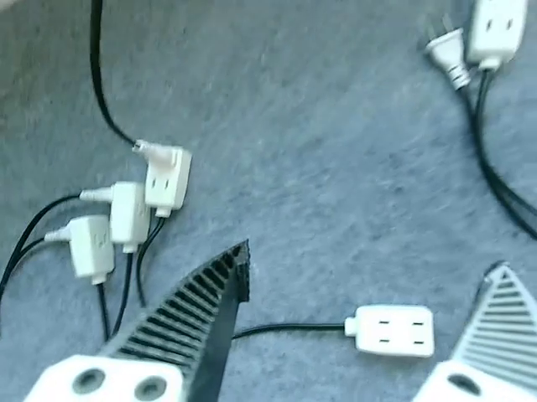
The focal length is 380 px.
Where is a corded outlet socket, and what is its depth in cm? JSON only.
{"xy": [389, 329], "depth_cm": 25.1}
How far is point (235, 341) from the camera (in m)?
0.298
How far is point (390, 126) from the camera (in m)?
0.285
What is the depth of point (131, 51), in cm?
35.5
